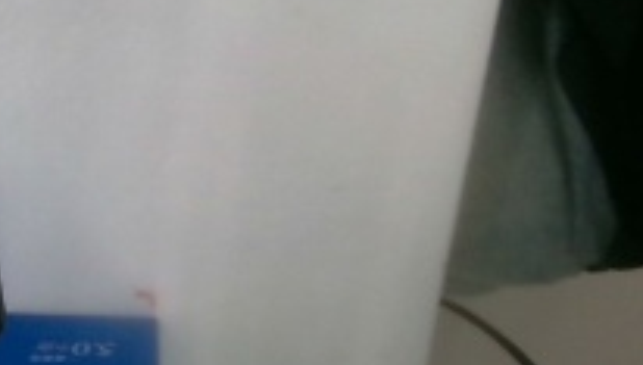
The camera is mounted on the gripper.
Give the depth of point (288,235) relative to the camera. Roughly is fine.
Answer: 32 centimetres.
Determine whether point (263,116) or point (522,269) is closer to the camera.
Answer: Point (263,116).
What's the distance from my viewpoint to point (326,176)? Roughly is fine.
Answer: 31 centimetres.
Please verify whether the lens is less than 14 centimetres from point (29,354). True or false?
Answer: False.
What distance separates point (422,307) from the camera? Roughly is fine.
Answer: 35 centimetres.
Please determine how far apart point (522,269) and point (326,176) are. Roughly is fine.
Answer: 21 centimetres.
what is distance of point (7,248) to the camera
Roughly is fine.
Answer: 29 centimetres.
